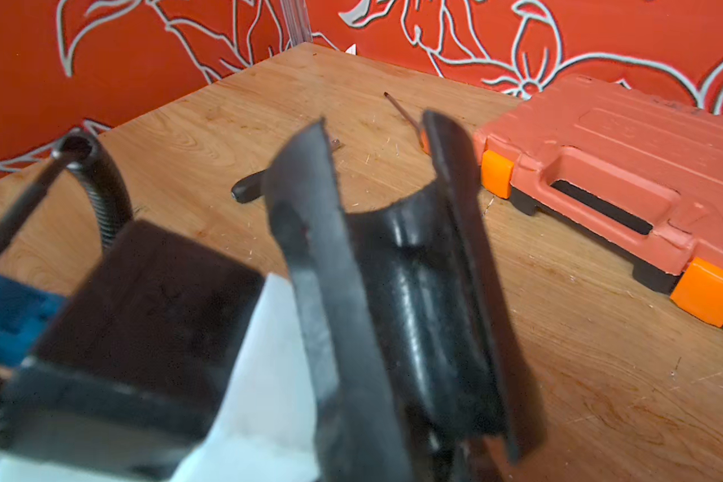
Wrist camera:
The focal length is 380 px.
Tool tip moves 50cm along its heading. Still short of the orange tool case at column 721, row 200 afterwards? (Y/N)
N
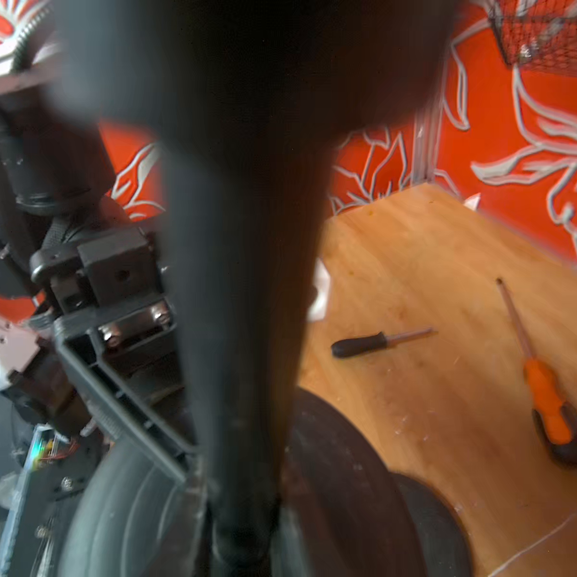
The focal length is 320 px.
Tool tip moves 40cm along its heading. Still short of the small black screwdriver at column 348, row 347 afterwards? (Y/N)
N
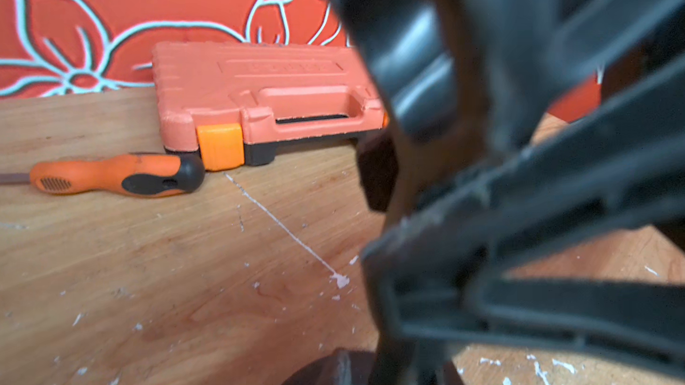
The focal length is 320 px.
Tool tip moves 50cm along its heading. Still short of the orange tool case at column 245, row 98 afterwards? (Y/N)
N
